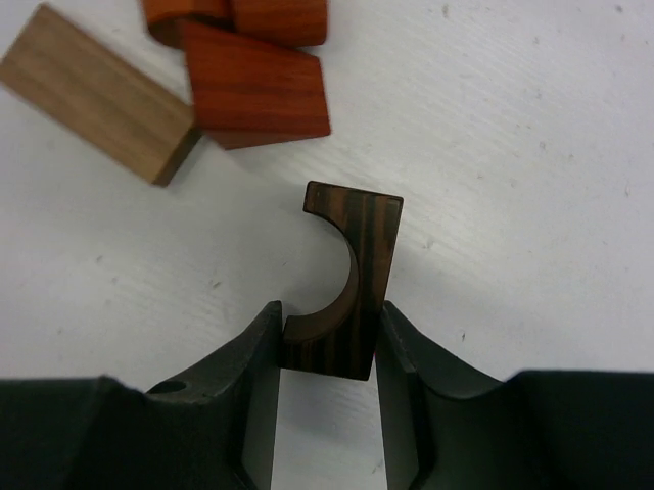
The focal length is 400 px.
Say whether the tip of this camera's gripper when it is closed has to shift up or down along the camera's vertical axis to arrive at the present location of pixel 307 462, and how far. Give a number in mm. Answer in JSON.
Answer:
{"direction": "down", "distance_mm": 69}

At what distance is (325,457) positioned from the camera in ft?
0.541

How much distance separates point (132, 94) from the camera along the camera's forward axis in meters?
0.129

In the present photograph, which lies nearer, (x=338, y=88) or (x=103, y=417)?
(x=103, y=417)

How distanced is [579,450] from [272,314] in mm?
101

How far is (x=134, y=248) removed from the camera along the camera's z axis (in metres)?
0.146

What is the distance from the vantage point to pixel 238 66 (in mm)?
121

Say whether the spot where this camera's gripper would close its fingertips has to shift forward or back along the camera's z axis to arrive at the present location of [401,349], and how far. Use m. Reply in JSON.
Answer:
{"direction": "back", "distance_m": 0.055}

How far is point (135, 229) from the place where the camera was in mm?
145

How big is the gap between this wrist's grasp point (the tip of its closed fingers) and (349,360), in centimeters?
2.5

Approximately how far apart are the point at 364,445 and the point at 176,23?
0.168m

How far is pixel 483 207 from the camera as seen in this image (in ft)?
0.530

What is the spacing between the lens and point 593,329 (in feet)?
0.567

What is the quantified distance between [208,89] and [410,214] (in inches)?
3.36

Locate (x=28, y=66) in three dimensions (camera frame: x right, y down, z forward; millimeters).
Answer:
(-96, -58, 124)

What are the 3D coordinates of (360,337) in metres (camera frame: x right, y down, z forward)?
(0.008, 0.028, 0.132)

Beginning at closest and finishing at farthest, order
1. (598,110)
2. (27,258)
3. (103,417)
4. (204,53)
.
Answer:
(103,417)
(204,53)
(27,258)
(598,110)

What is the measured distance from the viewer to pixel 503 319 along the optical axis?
0.549ft

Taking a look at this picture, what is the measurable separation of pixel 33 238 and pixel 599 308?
0.225 metres

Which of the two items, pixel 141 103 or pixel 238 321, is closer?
pixel 141 103

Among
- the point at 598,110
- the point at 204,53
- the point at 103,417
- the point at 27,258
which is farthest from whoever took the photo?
the point at 598,110

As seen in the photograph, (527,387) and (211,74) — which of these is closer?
(527,387)

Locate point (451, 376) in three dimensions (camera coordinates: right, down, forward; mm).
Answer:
(22, 24, 77)

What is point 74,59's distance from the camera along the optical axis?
0.410 ft

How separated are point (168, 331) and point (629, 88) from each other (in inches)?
8.22

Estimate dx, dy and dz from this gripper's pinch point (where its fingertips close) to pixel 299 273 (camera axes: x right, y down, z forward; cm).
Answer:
(-1.2, -0.9, 0.6)

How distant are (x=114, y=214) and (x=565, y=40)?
0.610 feet
